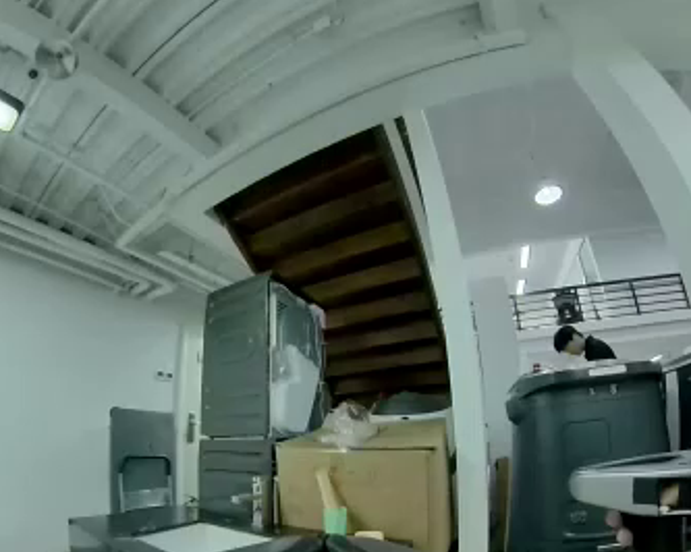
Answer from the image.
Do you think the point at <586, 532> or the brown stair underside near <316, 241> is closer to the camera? The point at <586, 532>.
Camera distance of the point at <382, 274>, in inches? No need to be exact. 90 inches.
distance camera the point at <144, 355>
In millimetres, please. 2542 millimetres.
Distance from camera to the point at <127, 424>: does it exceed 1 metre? Yes.
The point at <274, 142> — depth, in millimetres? 1721 millimetres.
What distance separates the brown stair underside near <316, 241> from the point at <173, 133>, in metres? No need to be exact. 1.15 metres.
